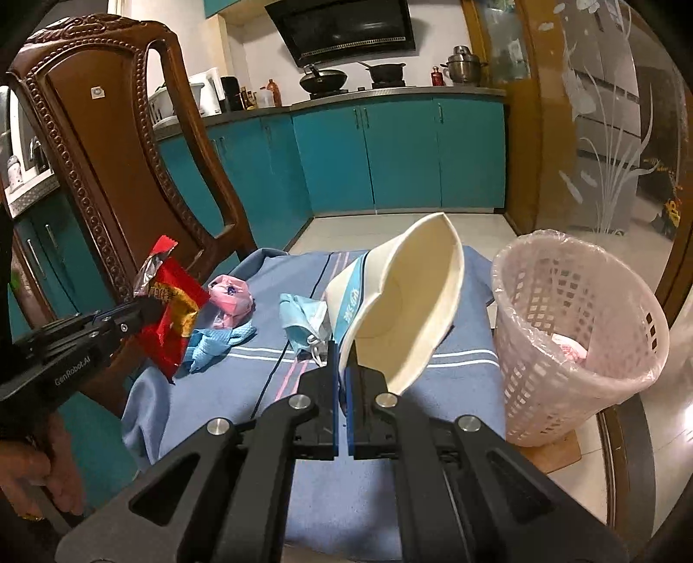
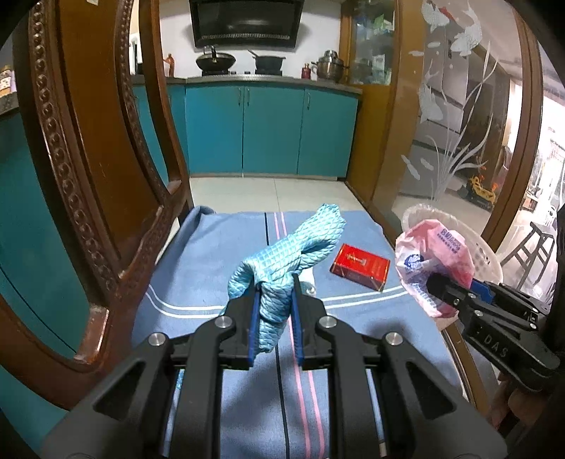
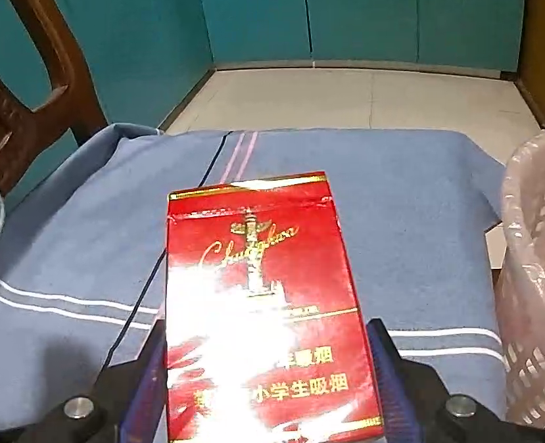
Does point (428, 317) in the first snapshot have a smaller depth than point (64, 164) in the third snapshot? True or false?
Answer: True
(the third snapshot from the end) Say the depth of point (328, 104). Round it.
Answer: 130 cm
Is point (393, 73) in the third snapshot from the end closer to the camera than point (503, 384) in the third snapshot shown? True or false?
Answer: False
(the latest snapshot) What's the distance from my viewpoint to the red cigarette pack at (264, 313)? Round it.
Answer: 11 cm
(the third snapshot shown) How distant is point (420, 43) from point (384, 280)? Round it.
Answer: 142 cm
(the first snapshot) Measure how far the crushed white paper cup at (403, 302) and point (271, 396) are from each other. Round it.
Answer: 19 cm
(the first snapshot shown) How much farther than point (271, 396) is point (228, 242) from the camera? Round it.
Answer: 17 cm
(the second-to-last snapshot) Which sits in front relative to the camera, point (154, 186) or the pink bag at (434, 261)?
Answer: The pink bag at (434, 261)
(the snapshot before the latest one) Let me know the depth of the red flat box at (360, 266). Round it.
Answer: 31 cm
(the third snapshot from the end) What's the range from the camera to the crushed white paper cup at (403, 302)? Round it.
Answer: 16 cm
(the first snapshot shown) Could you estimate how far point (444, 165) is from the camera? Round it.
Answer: 137 cm
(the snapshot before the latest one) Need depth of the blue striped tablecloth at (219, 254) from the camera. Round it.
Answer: 35 cm
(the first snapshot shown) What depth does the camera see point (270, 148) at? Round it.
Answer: 120 cm
